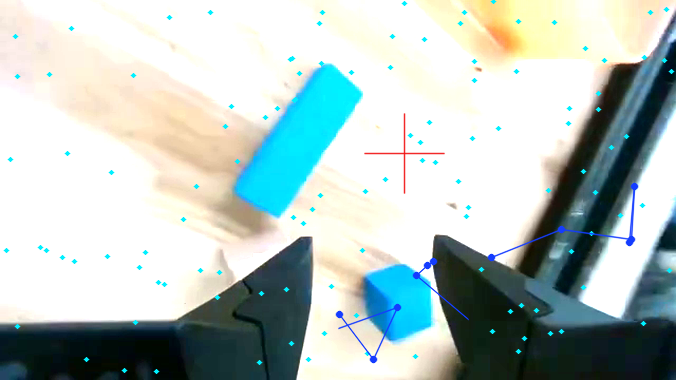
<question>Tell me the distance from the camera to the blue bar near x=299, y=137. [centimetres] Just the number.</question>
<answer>16.5</answer>
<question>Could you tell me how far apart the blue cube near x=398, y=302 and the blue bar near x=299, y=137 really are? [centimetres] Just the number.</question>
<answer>10.5</answer>
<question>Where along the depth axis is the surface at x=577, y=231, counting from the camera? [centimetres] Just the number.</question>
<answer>26.5</answer>
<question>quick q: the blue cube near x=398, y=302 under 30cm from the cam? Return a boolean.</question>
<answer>true</answer>
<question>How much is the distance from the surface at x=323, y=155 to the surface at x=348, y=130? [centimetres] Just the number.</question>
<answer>2.0</answer>
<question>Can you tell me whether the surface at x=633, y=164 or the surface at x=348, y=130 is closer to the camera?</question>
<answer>surface at x=348, y=130</answer>
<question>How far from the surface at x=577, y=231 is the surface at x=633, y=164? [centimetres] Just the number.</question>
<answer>9.2</answer>
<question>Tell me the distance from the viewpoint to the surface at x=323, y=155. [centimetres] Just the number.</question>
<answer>18.8</answer>
